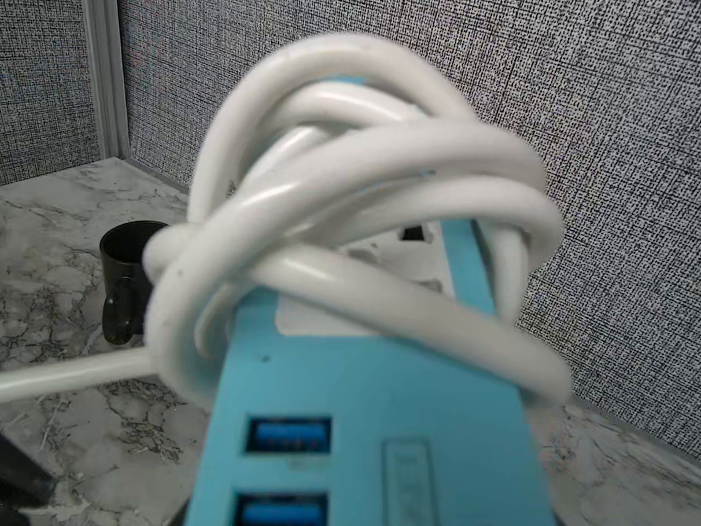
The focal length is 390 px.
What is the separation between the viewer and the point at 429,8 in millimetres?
452

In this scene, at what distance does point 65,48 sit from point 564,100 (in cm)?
83.4

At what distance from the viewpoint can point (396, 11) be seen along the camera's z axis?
0.475m

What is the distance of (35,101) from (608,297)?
0.954m

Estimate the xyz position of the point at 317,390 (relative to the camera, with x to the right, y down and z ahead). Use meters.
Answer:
(-0.005, 0.019, 0.067)

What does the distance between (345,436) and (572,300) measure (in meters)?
0.500

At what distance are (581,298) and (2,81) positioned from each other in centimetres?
93.6

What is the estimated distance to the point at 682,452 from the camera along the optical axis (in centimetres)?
47.7

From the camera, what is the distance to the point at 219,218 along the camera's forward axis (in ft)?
0.204

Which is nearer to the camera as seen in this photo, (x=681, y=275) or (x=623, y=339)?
(x=681, y=275)

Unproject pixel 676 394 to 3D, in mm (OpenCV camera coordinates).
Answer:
(387, 143, 456)

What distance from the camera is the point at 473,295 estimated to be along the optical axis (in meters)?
0.076

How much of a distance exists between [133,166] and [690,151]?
36.75 inches

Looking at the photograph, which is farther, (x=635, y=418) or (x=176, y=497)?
(x=635, y=418)

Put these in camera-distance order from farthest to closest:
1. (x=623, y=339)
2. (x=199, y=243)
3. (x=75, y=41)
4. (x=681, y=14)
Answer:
1. (x=75, y=41)
2. (x=623, y=339)
3. (x=681, y=14)
4. (x=199, y=243)

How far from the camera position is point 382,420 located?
0.213ft

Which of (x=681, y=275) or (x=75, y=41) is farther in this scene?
(x=75, y=41)

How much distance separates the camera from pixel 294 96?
69mm

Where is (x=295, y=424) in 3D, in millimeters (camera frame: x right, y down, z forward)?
(-9, 24, 66)

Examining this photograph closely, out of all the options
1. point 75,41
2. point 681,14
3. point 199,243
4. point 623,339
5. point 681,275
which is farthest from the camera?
point 75,41

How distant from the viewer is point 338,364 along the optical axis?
6.9 cm

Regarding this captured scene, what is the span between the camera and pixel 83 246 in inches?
23.70

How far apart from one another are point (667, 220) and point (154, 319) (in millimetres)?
493
